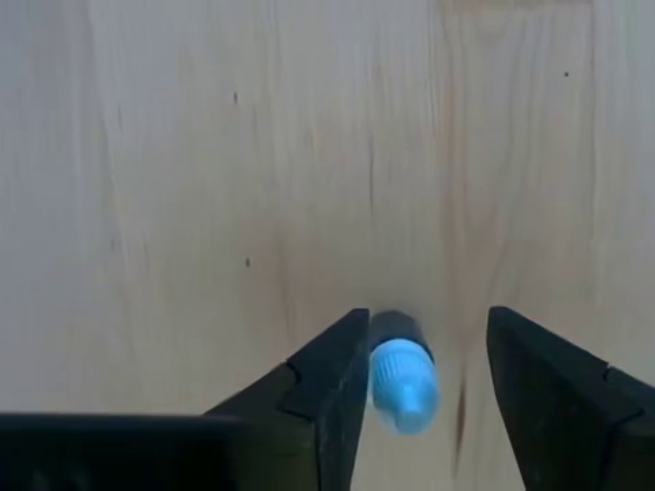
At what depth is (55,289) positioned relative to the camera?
5.22 inches

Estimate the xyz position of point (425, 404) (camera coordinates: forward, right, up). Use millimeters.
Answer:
(102, 23, -38)

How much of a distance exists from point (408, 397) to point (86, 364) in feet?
0.309

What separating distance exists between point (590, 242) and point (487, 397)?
0.057 m

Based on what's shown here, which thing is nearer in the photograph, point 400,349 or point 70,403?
point 400,349

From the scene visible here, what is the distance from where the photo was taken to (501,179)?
124 millimetres

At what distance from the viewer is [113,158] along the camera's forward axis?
0.128 meters

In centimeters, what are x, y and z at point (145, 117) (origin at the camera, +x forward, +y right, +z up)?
(12.6, -4.9, 3.5)

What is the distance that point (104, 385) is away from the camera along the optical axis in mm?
135

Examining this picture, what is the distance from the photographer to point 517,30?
0.391 feet

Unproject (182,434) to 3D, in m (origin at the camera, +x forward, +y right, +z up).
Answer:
(0.037, -0.012, -0.015)

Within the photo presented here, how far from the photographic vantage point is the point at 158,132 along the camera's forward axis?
0.127 metres

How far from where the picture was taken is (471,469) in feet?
0.439

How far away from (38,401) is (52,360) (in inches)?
0.52

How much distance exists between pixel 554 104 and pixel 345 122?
0.060 m

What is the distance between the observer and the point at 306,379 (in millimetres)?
69

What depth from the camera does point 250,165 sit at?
12.7cm

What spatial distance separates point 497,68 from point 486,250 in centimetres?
5.2

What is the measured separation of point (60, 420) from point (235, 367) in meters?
0.097
